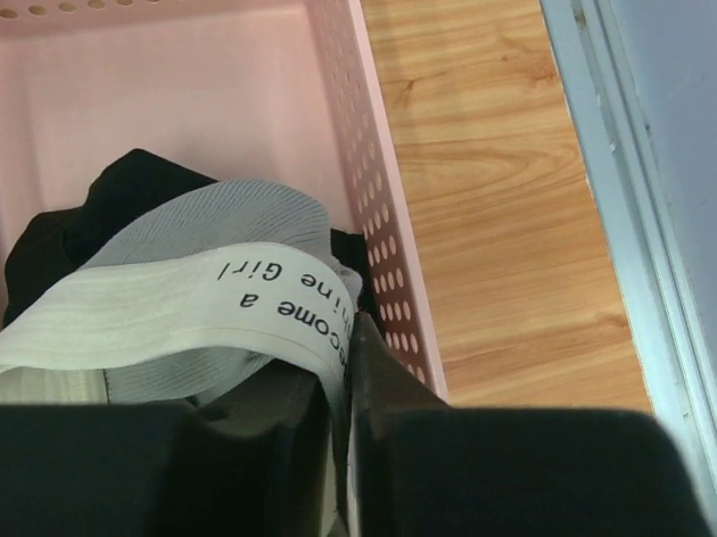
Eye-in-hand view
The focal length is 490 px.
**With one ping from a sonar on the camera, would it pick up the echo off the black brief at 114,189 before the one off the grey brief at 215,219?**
No.

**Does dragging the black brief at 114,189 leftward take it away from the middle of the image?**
Yes.

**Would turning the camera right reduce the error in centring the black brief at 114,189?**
No.

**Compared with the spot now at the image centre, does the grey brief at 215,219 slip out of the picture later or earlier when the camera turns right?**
Earlier.

